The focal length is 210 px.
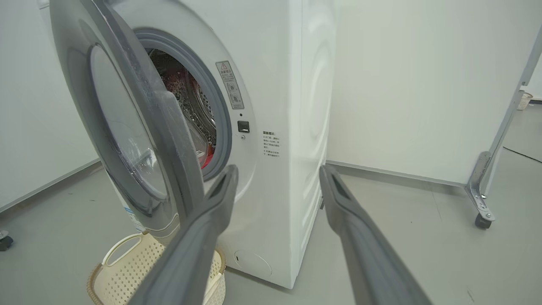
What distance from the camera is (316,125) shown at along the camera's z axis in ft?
1.621

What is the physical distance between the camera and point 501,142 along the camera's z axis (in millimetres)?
672

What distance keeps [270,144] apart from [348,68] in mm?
576

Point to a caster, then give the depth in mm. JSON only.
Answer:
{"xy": [482, 221], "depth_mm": 670}

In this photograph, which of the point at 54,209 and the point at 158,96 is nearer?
the point at 158,96

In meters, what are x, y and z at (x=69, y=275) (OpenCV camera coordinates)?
(-0.638, 0.336, 0.628)

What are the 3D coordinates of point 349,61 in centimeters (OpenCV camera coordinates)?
(27.4, -37.9, 72.5)

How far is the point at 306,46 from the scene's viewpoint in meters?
0.310

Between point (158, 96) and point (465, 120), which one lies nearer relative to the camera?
point (158, 96)

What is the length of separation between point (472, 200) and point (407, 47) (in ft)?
1.948

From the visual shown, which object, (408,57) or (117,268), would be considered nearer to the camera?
(117,268)

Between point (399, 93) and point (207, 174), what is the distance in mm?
697

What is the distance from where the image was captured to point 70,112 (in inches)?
40.65

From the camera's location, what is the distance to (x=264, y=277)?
1.797 ft

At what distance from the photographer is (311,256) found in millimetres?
639

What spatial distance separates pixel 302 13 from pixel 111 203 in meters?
1.084

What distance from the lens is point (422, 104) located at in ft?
2.320

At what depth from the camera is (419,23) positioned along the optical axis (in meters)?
0.604
